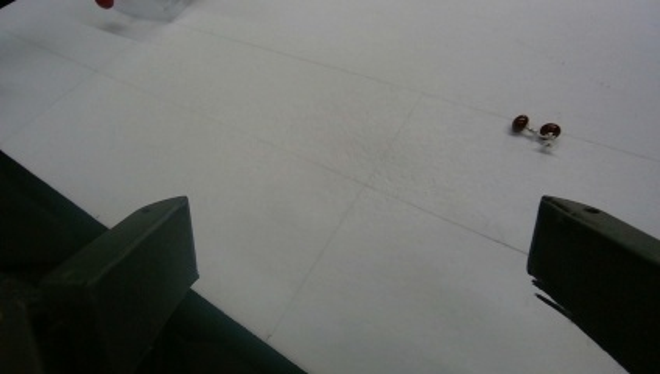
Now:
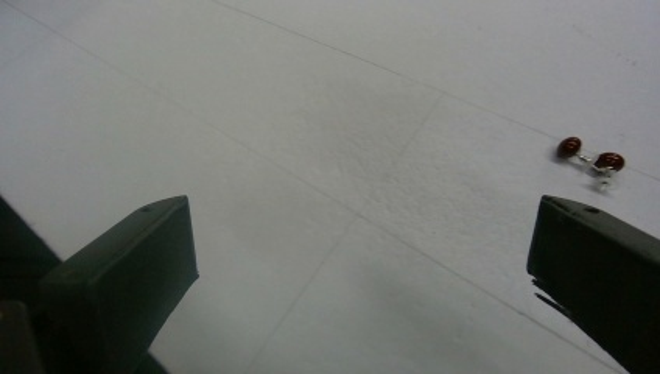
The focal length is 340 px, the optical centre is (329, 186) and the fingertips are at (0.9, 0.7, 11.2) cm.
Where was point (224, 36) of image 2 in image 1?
[243, 65]
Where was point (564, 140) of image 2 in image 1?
[516, 118]
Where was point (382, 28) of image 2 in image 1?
[370, 51]
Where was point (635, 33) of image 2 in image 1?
[562, 42]
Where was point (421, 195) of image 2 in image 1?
[412, 167]
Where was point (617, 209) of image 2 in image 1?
[560, 164]
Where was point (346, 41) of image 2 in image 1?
[342, 61]
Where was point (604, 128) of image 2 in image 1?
[545, 108]
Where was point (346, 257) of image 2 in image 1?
[359, 216]
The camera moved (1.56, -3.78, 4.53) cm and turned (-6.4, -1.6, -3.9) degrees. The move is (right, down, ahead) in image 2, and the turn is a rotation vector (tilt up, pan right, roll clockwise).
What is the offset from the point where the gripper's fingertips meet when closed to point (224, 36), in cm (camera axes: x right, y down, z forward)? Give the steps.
In image 1: (243, 65)
Lens distortion: small
Without the rotation = (243, 65) rotated by (6.4, 1.6, 3.9) degrees = (259, 16)
Disparity in x = 259 - 224 = 35 px
Pixels from centre = 259 - 329 = -70 px
Depth = (focal length * move right - pixels from centre * move ahead) / disparity = (340 * 1.56 - (-70) * 4.53) / 35 = (530.4 - (-317.1)) / 35 = 847.5 / 35 = 24.2 cm
Right of the camera = (x - centre x) * depth / focal length = (224 - 329) * 24.2 / 340 = -7.5 cm
Down from the camera = (y - centre y) * depth / focal length = (36 - 186) * 24.2 / 340 = -10.7 cm
From the fingertips = (right, down, depth) - fingertips = (-7.5, -10.7, 24.2) - (0.9, 0.7, 11.2) = (-8.4, -11.4, 13.0) cm
If I closed now, would that point be between the fingertips? no
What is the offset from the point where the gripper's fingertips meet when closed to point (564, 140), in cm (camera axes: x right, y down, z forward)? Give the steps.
In image 1: (516, 118)
Lens distortion: small
Without the rotation = (516, 118) rotated by (6.4, 1.6, 3.9) degrees = (540, 90)
Disparity in y = 90 - 140 = -50 px
Pixels from centre = 90 - 186 = -96 px
Depth = (focal length * move down - pixels from centre * move ahead) / disparity = (340 * (-3.78) - (-96) * 4.53) / (-50) = (-1285.2 - (-434.88)) / (-50) = -850.32 / (-50) = 17.0 cm
Right of the camera: about 11.9 cm
Down from the camera: about -2.3 cm
From the fingertips = (right, down, depth) - fingertips = (11.9, -2.3, 17.0) - (0.9, 0.7, 11.2) = (11.0, -3.0, 5.8) cm
If I closed now, would that point be between the fingertips? no
